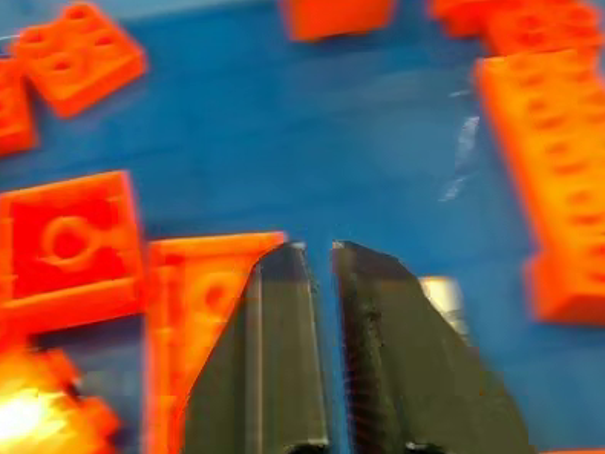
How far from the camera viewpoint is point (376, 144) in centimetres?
19.2

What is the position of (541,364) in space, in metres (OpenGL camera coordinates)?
(0.060, -0.035, -0.161)

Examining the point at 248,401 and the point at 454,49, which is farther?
the point at 454,49

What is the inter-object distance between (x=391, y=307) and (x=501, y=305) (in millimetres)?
100

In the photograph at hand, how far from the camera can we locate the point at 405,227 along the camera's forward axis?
0.584 ft

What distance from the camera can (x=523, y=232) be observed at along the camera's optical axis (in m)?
0.179

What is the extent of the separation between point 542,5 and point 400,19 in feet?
0.150

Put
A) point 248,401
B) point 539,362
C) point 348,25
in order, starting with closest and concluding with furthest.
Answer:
point 248,401, point 539,362, point 348,25

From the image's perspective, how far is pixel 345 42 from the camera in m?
0.213

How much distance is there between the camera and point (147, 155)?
0.186 metres

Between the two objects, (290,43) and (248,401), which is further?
(290,43)

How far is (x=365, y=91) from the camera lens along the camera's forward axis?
0.665 feet

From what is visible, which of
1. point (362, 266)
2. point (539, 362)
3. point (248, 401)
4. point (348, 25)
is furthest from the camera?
point (348, 25)

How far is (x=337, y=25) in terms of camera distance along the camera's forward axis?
20.8 cm

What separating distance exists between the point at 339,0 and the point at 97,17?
0.082 m

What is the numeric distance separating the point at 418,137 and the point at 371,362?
0.133 meters

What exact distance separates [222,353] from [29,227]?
0.100 metres

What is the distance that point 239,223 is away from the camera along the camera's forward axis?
176mm

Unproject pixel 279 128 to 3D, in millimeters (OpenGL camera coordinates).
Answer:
(-8, 32, -193)

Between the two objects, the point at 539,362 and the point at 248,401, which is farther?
the point at 539,362

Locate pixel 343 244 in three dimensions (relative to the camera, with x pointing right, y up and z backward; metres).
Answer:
(0.006, -0.003, -0.094)

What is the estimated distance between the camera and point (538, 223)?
175 millimetres

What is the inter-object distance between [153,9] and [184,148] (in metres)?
0.062
